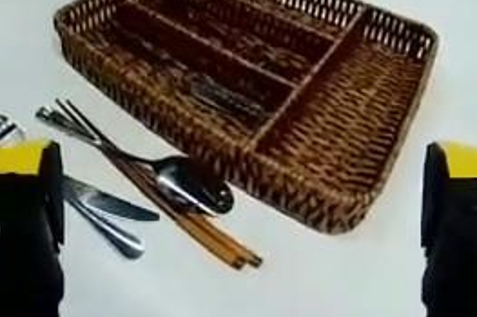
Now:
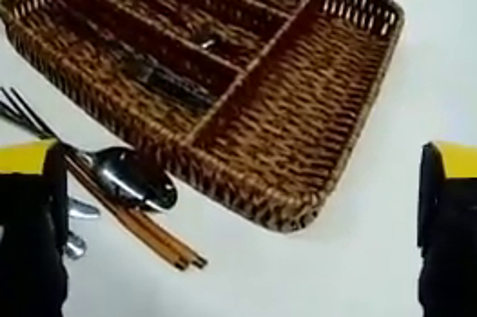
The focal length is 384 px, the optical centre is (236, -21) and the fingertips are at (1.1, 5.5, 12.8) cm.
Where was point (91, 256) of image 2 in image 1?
[150, 257]
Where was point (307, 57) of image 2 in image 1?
[350, 77]
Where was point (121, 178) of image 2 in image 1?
[180, 185]
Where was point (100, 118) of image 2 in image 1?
[159, 130]
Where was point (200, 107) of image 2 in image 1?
[255, 121]
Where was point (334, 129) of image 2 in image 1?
[377, 142]
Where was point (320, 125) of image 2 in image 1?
[364, 138]
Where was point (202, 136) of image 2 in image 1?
[260, 145]
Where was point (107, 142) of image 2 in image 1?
[166, 151]
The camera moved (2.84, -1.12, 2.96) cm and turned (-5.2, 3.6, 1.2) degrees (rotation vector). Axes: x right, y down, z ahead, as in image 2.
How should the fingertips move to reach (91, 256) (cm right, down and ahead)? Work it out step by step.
Same point in image 1: (150, 257)
Lens distortion: too large to triangulate
Estimated depth ≈ 19.8 cm
Right of the camera ≈ -9.9 cm
Down from the camera ≈ 19.1 cm
From the fingertips = (right, down, depth) - fingertips = (-9.9, 19.1, 19.8) - (1.1, 5.5, 12.8) = (-11.0, 13.6, 7.0) cm
Is that point where the fingertips would close? no
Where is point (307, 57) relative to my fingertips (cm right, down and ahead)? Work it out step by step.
Same point in image 1: (350, 77)
Lens distortion: too large to triangulate
Estimated depth ≈ 37.5 cm
Right of the camera ≈ 7.1 cm
Down from the camera ≈ 7.8 cm
From the fingertips = (right, down, depth) - fingertips = (7.1, 7.8, 37.5) - (1.1, 5.5, 12.8) = (6.0, 2.3, 24.7) cm
Is that point where the fingertips would close? no
